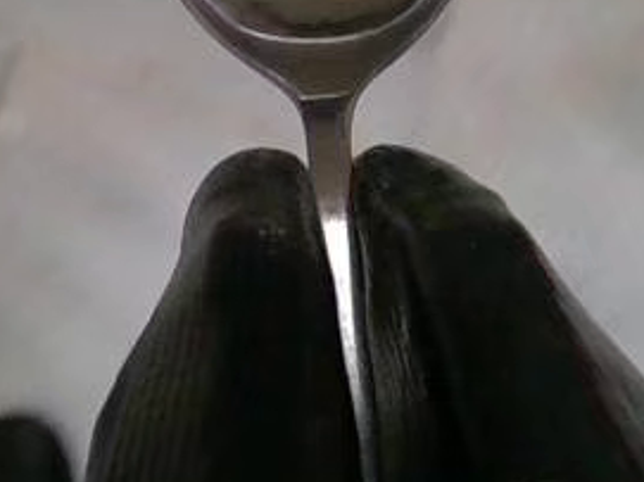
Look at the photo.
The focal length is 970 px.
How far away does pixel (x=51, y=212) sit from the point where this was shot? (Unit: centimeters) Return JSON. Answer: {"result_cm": 63.6}
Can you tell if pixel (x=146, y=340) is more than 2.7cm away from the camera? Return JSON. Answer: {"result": true}
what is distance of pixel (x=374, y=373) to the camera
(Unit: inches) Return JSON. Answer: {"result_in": 3.1}
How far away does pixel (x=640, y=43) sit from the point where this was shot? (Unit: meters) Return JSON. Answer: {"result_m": 0.723}
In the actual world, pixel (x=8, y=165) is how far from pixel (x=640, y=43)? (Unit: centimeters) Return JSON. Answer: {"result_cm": 46.3}
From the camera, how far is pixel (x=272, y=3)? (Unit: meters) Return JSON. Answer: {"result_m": 0.108}
